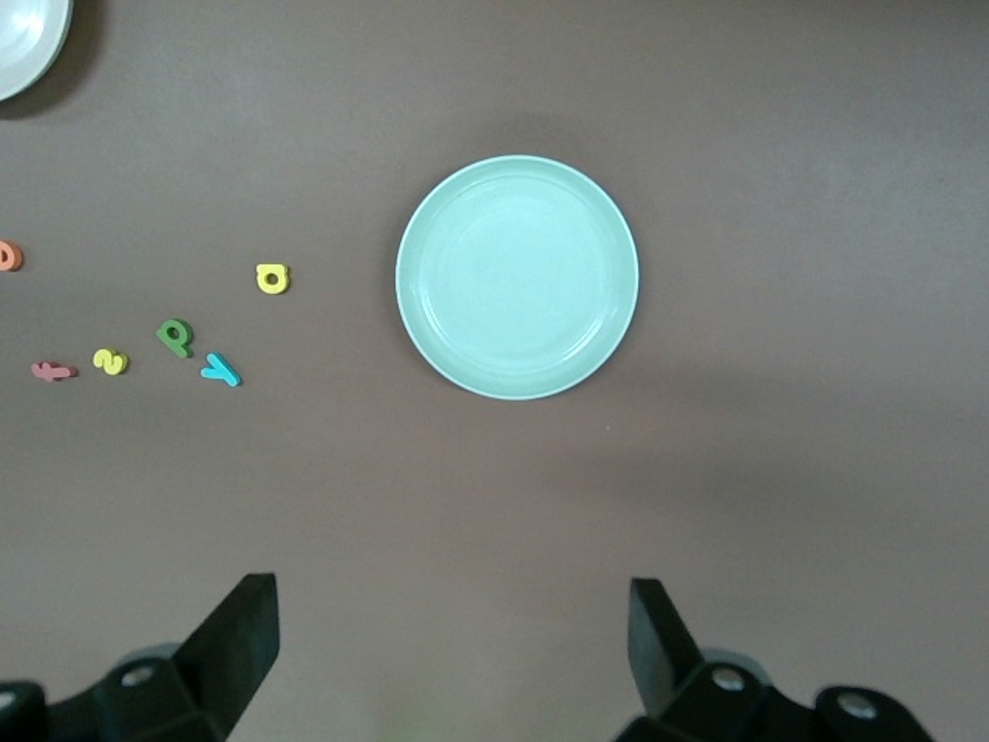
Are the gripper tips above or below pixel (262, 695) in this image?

Above.

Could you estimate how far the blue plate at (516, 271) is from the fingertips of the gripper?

About 37.2 cm.

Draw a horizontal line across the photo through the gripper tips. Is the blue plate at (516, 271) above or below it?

Above.

